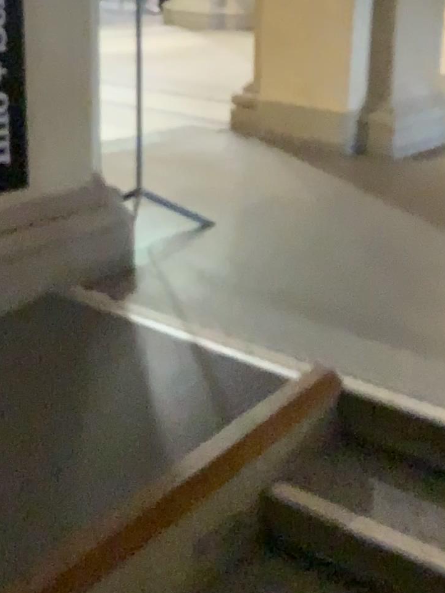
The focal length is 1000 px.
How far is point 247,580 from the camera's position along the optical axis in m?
2.31

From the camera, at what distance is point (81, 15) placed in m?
3.07

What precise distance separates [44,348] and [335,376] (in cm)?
82

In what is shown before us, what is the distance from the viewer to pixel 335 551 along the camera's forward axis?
2301 mm

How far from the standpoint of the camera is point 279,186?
4.36 meters

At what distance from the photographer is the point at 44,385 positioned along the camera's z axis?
2.64 meters

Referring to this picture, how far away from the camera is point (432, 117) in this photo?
188 inches

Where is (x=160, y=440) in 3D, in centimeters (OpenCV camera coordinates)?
(-14, 33, 240)

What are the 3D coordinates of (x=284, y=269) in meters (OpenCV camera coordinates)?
(0.21, -0.09, 3.38)

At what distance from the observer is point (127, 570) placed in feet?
6.73

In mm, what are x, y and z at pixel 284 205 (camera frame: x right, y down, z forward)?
(256, -376, 4097)

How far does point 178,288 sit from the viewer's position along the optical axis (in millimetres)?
3193

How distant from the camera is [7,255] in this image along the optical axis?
299cm
